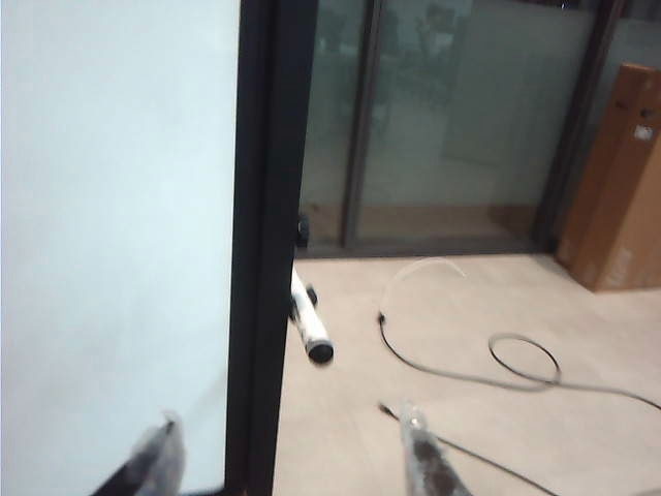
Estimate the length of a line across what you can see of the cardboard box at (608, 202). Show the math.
Real size ≈ 88.7 cm
Opposite edges: (608, 104), (608, 290)
Size in pixels = 290 - 104 = 186 px
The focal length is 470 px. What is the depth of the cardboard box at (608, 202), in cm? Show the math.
Distance from the camera = focal length · real size / size in pixels = 470 · 88.7 / 186 = 224.1 cm
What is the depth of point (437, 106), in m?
2.046
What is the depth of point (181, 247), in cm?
27.8
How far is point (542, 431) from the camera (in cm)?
140.7
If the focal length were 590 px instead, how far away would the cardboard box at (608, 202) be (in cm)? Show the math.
Distance from the camera = focal length · real size / size in pixels = 590 · 88.7 / 186 = 281.4 cm
